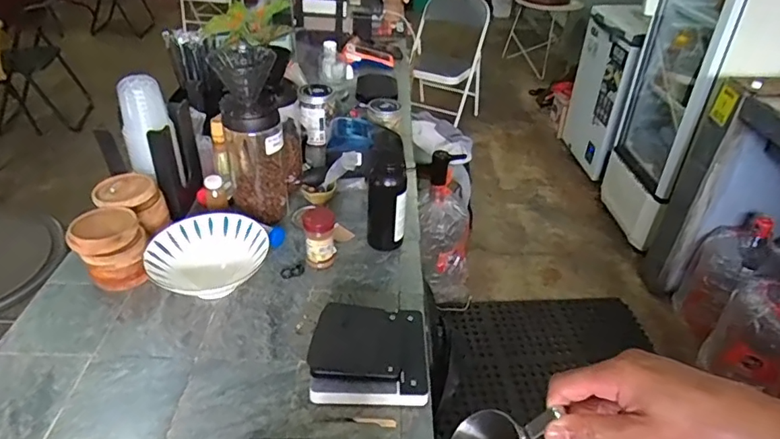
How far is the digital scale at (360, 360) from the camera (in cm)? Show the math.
Edge pixels: (306, 356), (426, 356)
Actual size ≈ 17.2 cm
Apparent size = 426 - 306 = 120 px
Focal length ≈ 520 px
Depth = focal length * actual size / apparent size = 520 * 17.2 / 120 = 74.5 cm
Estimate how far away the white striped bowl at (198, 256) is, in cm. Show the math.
Edge pixels: (143, 254), (267, 254)
Actual size ≈ 20.7 cm
Apparent size = 267 - 143 = 124 px
Depth = focal length * actual size / apparent size = 520 * 20.7 / 124 = 86.8 cm
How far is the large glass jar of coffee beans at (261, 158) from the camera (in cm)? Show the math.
Edge pixels: (259, 96), (277, 222)
Actual size ≈ 24.3 cm
Apparent size = sqrt((277 - 259)^2 + (222 - 96)^2) = 127 px
Depth = focal length * actual size / apparent size = 520 * 24.3 / 127 = 99.5 cm
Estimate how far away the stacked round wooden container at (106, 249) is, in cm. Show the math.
Edge pixels: (107, 207), (107, 290)
Actual size ≈ 13.8 cm
Apparent size = 290 - 207 = 83 px
Depth = focal length * actual size / apparent size = 520 * 13.8 / 83 = 86.5 cm
